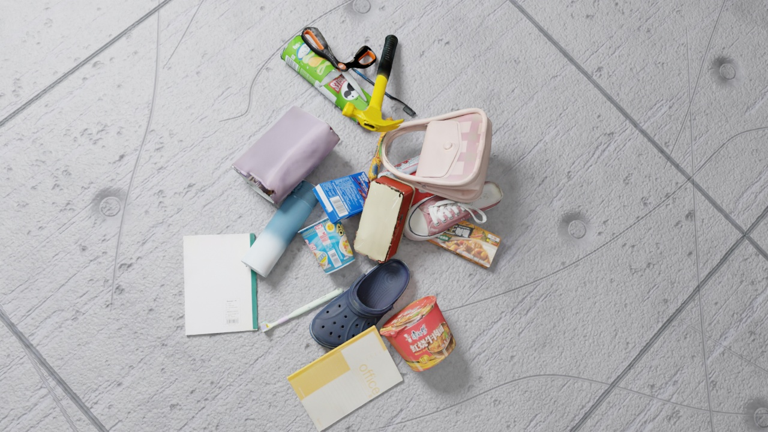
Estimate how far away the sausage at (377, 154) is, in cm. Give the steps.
Opposite edges: (390, 116), (370, 180)
Real size parallel to the image plane ~ 15.3 cm
Size in the image = sqrt((390 - 370)**2 + (180 - 116)**2) = 67 px
Focal length ~ 550 px
Distance from the camera = focal length * real size / size in the image = 550 * 15.3 / 67 = 125.6 cm
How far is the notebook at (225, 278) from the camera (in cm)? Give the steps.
Opposite edges: (220, 234), (220, 333)
Real size parallel to the image plane ~ 21.0 cm
Size in the image = 333 - 234 = 99 px
Distance from the camera = focal length * real size / size in the image = 550 * 21.0 / 99 = 116.7 cm
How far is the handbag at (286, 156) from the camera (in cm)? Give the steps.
Opposite edges: (252, 188), (321, 120)
Real size parallel to the image plane ~ 20.7 cm
Size in the image = sqrt((321 - 252)**2 + (188 - 120)**2) = 97 px
Distance from the camera = focal length * real size / size in the image = 550 * 20.7 / 97 = 117.4 cm
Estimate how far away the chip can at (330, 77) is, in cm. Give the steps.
Opposite edges: (288, 43), (365, 109)
Real size parallel to the image plane ~ 22.9 cm
Size in the image = sqrt((365 - 288)**2 + (109 - 43)**2) = 101 px
Distance from the camera = focal length * real size / size in the image = 550 * 22.9 / 101 = 124.7 cm
